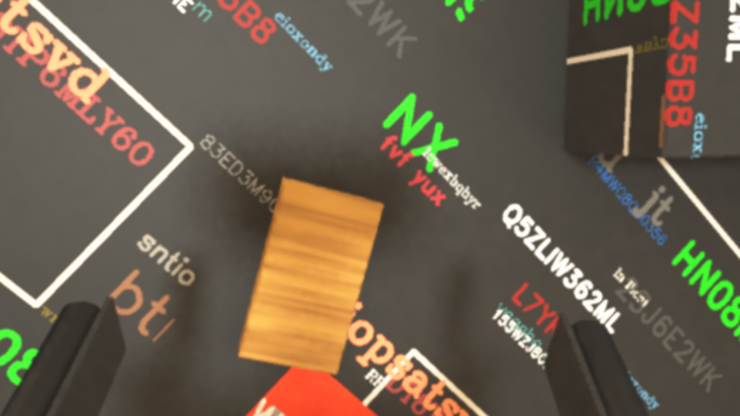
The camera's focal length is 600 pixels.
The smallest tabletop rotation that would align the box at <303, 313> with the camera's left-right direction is 74 degrees.
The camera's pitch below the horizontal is 75 degrees.
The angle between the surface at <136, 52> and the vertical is 90 degrees.
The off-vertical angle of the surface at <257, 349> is 90 degrees.
